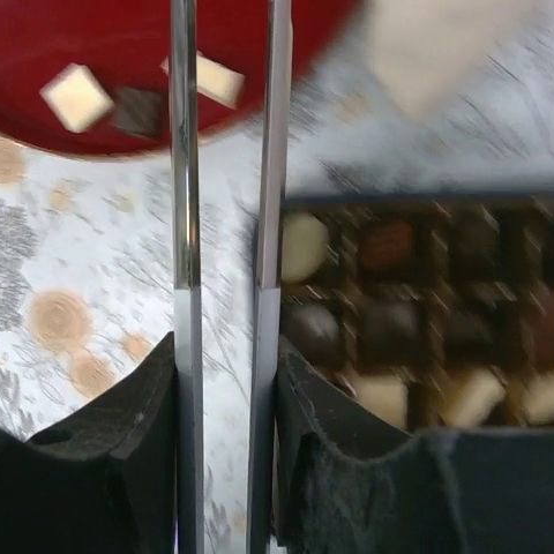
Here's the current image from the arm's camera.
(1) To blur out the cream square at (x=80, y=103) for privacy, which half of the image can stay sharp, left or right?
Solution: Right.
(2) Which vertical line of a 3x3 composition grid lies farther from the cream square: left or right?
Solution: Right.
